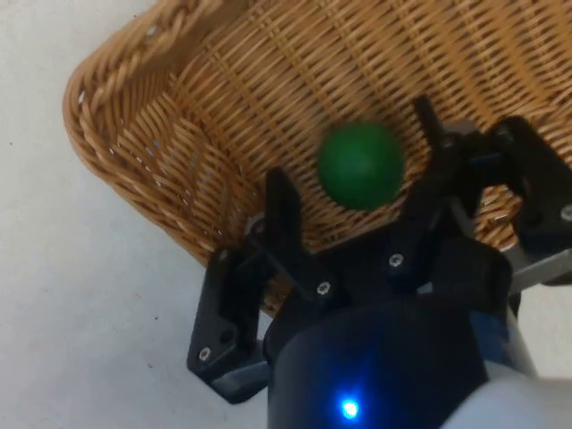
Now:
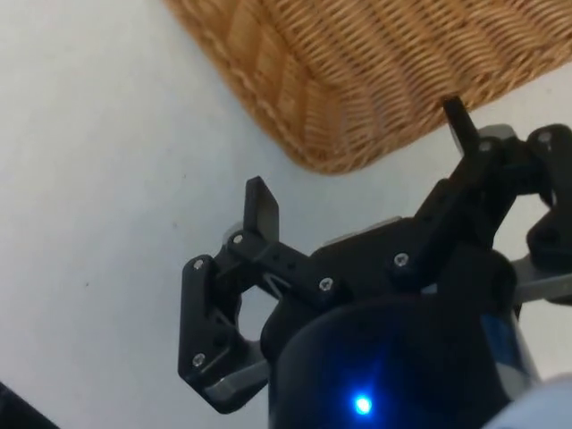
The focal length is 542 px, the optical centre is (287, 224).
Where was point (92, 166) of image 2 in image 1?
[52, 320]
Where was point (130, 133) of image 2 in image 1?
[92, 285]
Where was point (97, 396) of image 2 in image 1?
out of view
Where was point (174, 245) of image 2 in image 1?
[153, 385]
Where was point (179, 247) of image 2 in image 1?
[158, 387]
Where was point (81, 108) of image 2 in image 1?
[33, 266]
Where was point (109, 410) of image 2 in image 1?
out of view
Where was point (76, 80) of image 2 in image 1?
[23, 241]
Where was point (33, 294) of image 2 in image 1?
out of view
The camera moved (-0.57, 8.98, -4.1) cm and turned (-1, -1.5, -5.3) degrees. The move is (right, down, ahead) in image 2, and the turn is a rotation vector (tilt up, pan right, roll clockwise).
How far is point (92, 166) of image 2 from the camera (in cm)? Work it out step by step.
Same point in image 1: (52, 320)
Lens distortion: small
Without the rotation = (52, 320) rotated by (1, 1.5, 5.3) degrees = (62, 288)
Shift in y = 288 - 166 = 122 px
Pixels from centre = 288 - 224 = 64 px
Depth = (focal length * move down - pixels from centre * move ahead) / shift = (542 * 8.98 - 64 * (-4.1)) / 122 = (4867.16 - (-262.4)) / 122 = 5129.56 / 122 = 42.0 cm
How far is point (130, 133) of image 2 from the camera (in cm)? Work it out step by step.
Same point in image 1: (92, 285)
Lens distortion: small
Without the rotation = (92, 285) rotated by (1, 1.5, 5.3) degrees = (104, 258)
Shift in y = 258 - 133 = 125 px
Pixels from centre = 258 - 224 = 34 px
Depth = (focal length * move down - pixels from centre * move ahead) / shift = (542 * 8.98 - 34 * (-4.1)) / 125 = (4867.16 - (-139.4)) / 125 = 5006.56 / 125 = 40.1 cm
